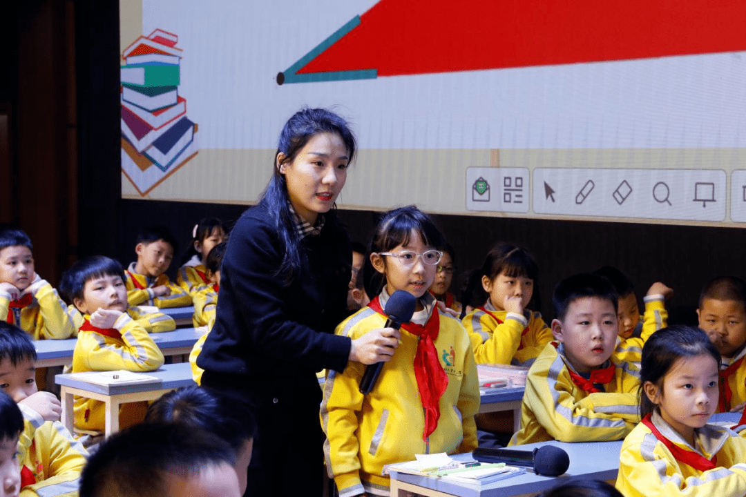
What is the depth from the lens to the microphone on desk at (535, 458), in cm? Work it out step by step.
Edge pixels: (473, 458), (569, 458)
Actual span parallel to the image plane ≈ 22.9 cm
Span in pixels = 569 − 473 = 96 px
Focal length ≈ 960 px
Depth = focal length × actual span / span in pixels = 960 × 22.9 / 96 = 229.0 cm
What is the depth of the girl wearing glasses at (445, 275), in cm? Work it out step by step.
Edge pixels: (446, 242), (456, 317)
Actual span parallel to the image plane ≈ 34.9 cm
Span in pixels = √((456 − 446)² + (317 − 242)²) = 76 px
Depth = focal length × actual span / span in pixels = 960 × 34.9 / 76 = 440.8 cm
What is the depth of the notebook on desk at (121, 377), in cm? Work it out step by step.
Edge pixels: (77, 379), (155, 376)
Actual span parallel to the image plane ≈ 28.6 cm
Span in pixels = √((155 − 77)² + (379 − 376)²) = 78 px
Depth = focal length × actual span / span in pixels = 960 × 28.6 / 78 = 352.0 cm
